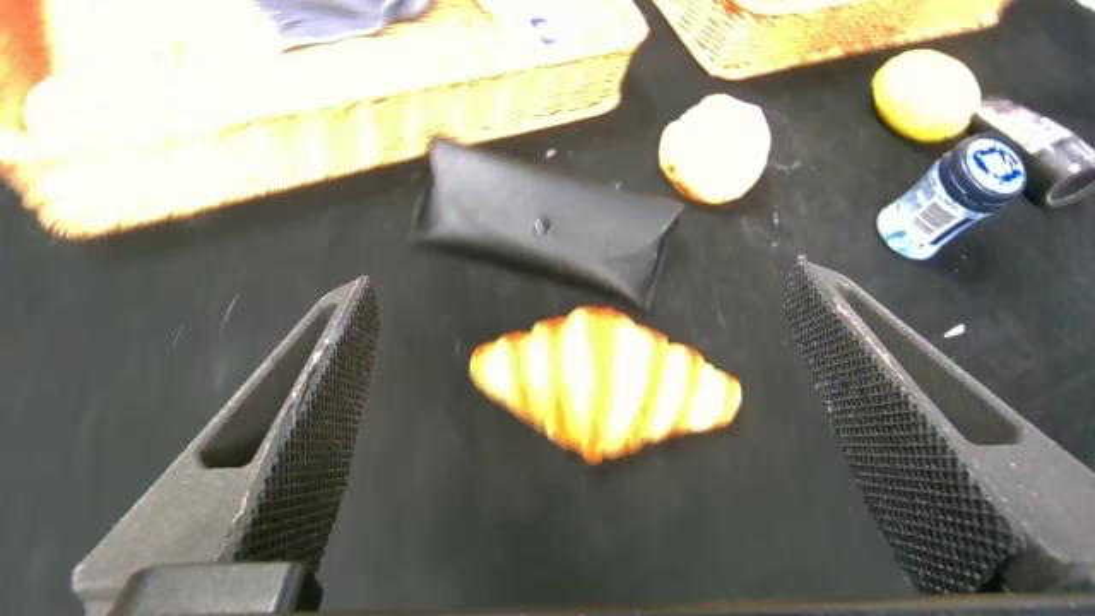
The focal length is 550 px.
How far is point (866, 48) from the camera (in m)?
0.534
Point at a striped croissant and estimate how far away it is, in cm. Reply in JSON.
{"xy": [609, 387], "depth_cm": 28.4}
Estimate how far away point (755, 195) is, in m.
0.426
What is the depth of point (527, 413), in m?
0.301
